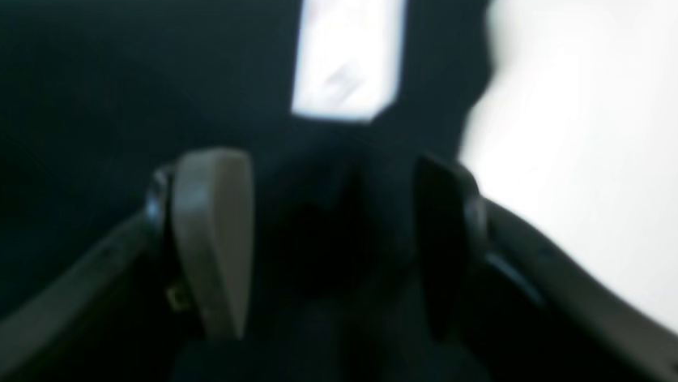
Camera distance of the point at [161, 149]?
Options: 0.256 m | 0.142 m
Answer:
0.142 m
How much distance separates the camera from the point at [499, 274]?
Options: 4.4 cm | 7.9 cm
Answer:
7.9 cm
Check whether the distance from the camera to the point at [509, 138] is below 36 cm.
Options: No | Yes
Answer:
Yes
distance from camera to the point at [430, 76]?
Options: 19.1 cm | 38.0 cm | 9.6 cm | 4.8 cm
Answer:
19.1 cm
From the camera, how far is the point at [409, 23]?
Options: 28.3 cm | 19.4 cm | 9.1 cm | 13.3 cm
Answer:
19.4 cm
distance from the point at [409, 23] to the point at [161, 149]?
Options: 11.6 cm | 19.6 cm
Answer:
11.6 cm
